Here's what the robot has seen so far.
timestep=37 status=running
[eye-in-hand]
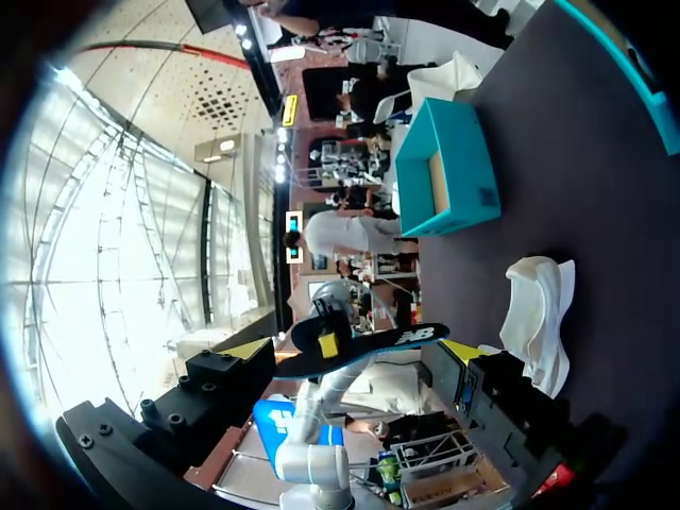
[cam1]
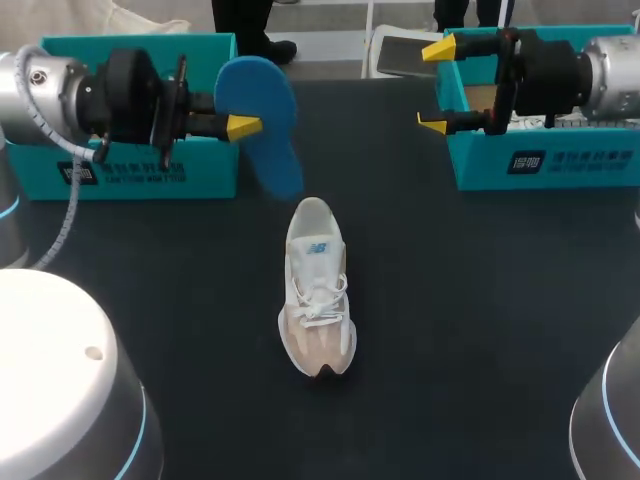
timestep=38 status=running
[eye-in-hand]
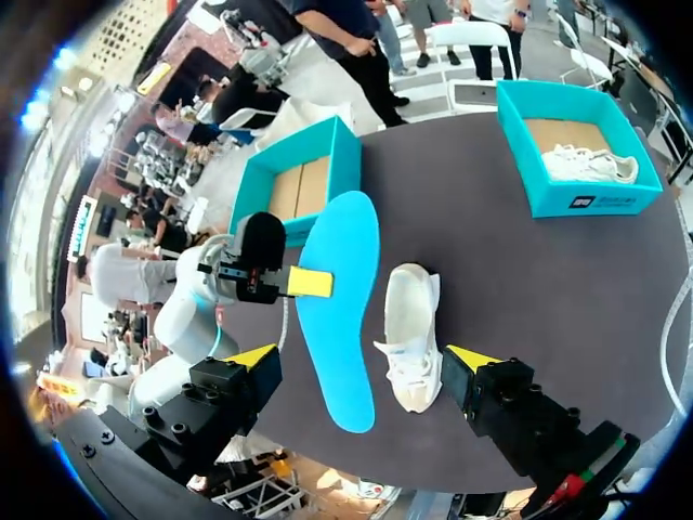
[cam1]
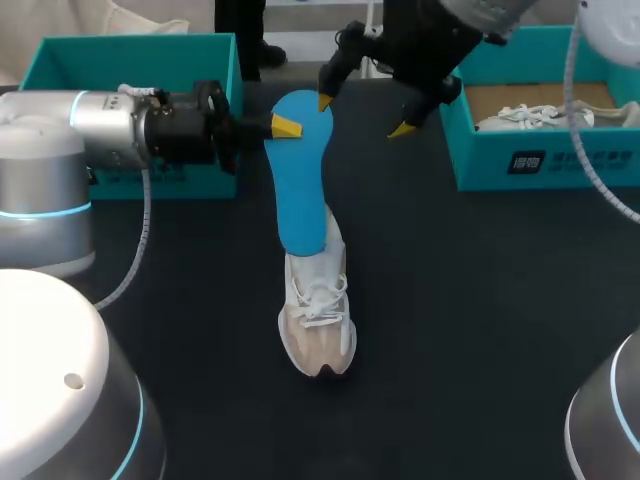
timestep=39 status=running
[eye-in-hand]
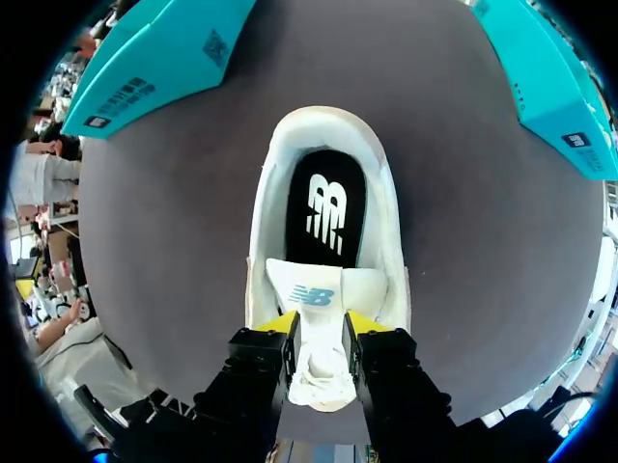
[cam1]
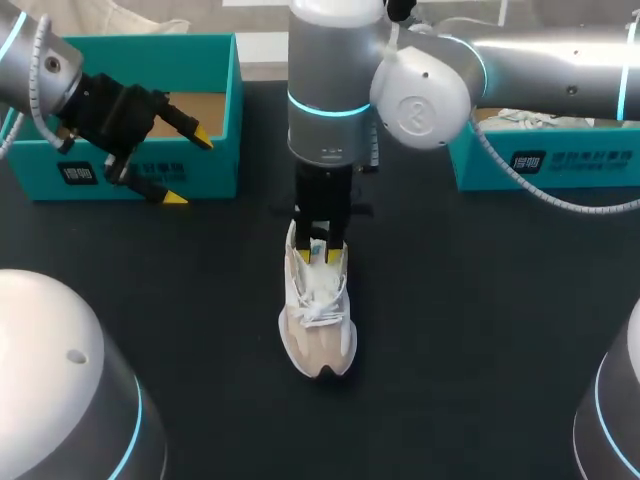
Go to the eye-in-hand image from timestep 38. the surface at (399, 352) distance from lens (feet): 1
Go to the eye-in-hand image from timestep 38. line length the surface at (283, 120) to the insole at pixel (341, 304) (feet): 5
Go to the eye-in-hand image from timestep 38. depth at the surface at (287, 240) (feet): 2
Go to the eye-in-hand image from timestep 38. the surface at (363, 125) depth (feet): 5
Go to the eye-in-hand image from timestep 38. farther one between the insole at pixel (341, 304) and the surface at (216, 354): surface at (216, 354)
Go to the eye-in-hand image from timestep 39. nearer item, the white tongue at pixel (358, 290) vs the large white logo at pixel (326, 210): white tongue
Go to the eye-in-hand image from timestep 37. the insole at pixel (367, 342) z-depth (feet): 1
